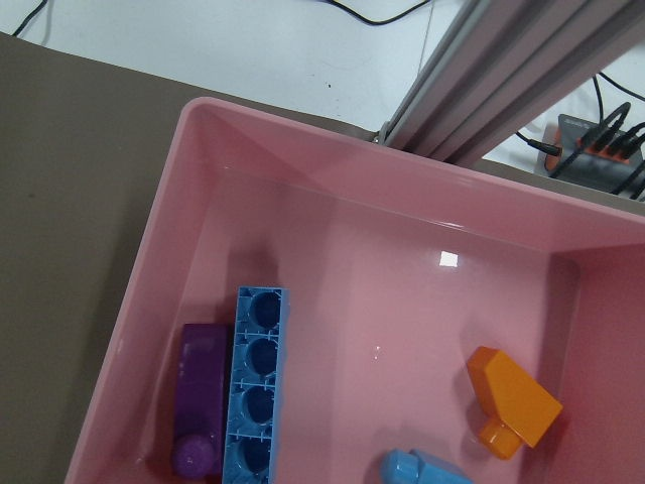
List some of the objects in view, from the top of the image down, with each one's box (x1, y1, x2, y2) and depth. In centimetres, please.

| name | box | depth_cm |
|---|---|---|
| pink plastic bin | [67, 99, 645, 484] | 36.7 |
| blue toy block | [222, 286, 289, 484] | 30.6 |
| purple toy block | [171, 324, 228, 479] | 28.3 |
| orange toy block | [467, 347, 562, 459] | 33.0 |

